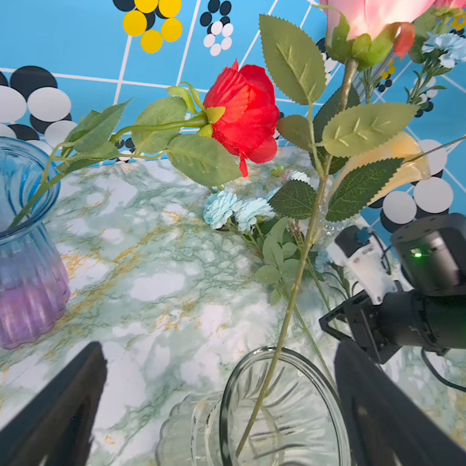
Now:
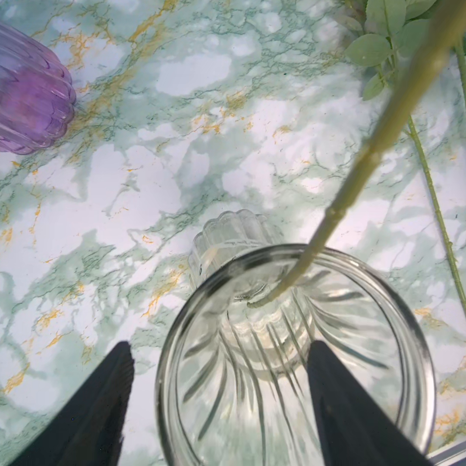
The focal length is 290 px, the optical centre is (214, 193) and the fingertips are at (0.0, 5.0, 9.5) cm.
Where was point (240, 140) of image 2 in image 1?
[193, 335]
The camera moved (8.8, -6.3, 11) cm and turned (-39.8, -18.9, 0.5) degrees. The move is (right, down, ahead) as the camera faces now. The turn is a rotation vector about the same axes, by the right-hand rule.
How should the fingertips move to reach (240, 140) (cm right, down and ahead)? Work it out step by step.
Match in image 1: (193, 335)
Lens distortion: small
With the camera's turn undone = (193, 335) rotated by (39.8, 18.9, -0.5) degrees = (293, 121)
Disparity in x = 293 - 240 = 53 px
Pixels from centre = 293 - 214 = 79 px
Depth = (focal length × move right - pixels from centre × move ahead) / disparity = (290 × 8.8 - 79 × 11) / 53 = (2552 - 869) / 53 = 1683 / 53 = 31.8 cm
Right of the camera ≈ 2.8 cm
Down from the camera ≈ -5.4 cm
From the fingertips = (right, down, depth) - fingertips = (2.8, -5.4, 31.8) - (0.0, 5.0, 9.5) = (2.8, -10.4, 22.3) cm
Is that point where the fingertips would close? no
